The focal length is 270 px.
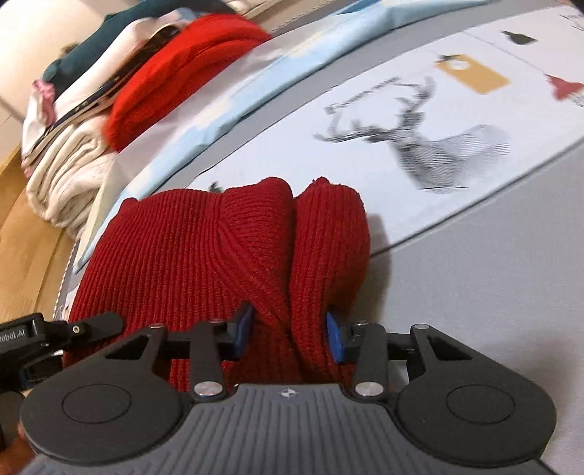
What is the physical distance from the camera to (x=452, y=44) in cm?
30.8

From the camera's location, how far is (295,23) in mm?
809

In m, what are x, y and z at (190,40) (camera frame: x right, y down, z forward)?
(-0.270, -0.562, 0.554)

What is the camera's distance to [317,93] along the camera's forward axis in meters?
0.44

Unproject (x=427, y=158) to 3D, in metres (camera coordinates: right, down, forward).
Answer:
(0.145, -0.092, 0.251)

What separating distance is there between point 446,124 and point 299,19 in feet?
3.17

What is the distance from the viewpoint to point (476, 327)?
0.16 metres

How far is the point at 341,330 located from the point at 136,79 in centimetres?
86.2

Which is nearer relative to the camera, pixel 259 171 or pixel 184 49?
pixel 259 171

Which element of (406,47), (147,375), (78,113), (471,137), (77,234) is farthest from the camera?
(77,234)

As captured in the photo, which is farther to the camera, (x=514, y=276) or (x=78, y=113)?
(x=78, y=113)

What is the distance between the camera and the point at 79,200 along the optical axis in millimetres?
839

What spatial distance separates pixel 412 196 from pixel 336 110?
217 millimetres

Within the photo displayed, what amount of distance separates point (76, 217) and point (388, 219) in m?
1.21

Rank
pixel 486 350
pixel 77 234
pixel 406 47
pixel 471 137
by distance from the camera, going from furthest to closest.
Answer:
pixel 77 234
pixel 406 47
pixel 471 137
pixel 486 350

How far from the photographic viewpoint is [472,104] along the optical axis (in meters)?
0.24

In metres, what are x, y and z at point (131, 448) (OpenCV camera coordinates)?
(-0.029, 0.037, 0.034)

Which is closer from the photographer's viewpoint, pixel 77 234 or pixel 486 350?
pixel 486 350

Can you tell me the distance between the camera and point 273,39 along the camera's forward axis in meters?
0.58

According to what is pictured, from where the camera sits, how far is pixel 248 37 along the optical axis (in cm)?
57.0

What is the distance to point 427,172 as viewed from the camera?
24.3 centimetres

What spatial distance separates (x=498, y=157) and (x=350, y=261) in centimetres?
20.4

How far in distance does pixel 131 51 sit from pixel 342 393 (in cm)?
95.0
